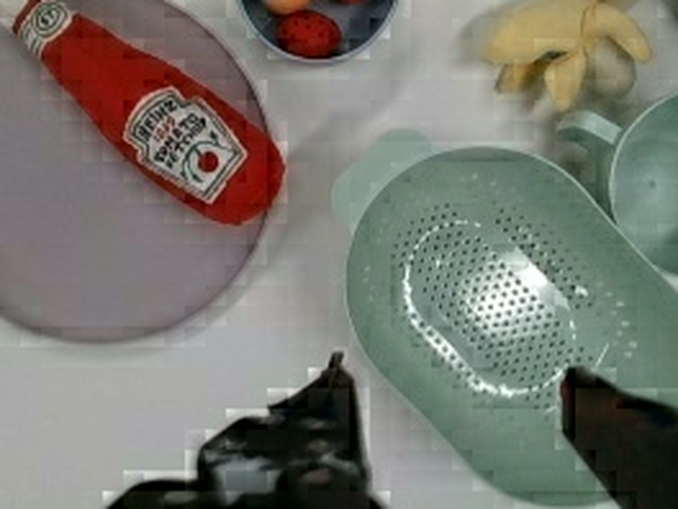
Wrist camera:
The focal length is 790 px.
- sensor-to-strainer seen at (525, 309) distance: 54 cm
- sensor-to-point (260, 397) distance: 58 cm
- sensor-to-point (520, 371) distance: 54 cm
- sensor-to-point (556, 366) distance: 54 cm
